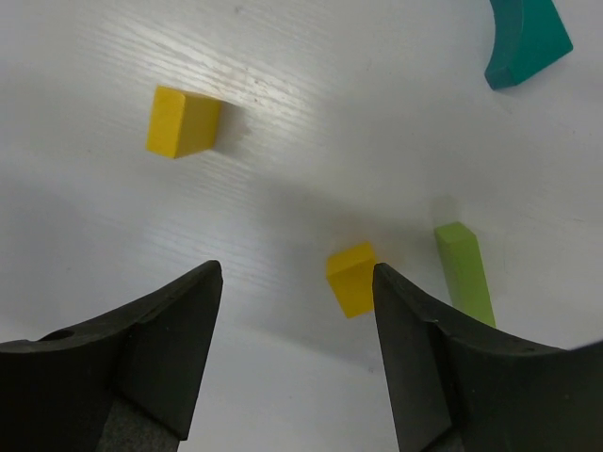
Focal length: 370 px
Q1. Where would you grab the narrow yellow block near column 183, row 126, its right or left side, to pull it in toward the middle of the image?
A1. Right.

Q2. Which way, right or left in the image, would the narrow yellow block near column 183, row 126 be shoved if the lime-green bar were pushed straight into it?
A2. Left.

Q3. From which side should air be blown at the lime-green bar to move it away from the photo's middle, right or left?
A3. Left.

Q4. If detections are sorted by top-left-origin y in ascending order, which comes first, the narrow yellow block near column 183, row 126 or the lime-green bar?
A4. The narrow yellow block.

